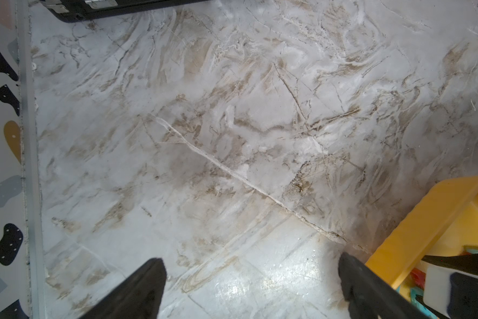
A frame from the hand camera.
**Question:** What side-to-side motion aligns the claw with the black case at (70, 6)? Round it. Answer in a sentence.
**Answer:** Relative to the jaws, the side-to-side position of the black case at (70, 6) is 22 centimeters to the left.

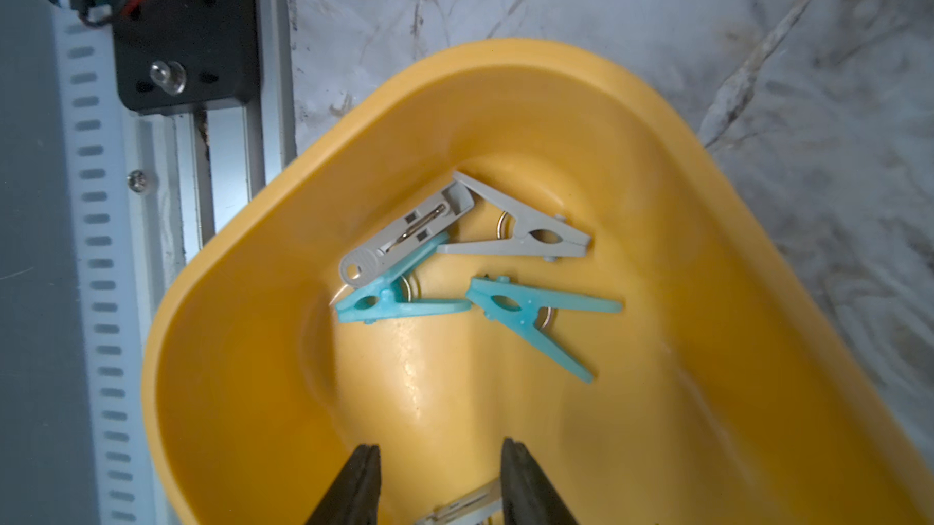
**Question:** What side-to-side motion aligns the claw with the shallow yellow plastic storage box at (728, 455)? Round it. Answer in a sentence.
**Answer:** Relative to the jaws, the side-to-side position of the shallow yellow plastic storage box at (728, 455) is 11 centimeters to the right.

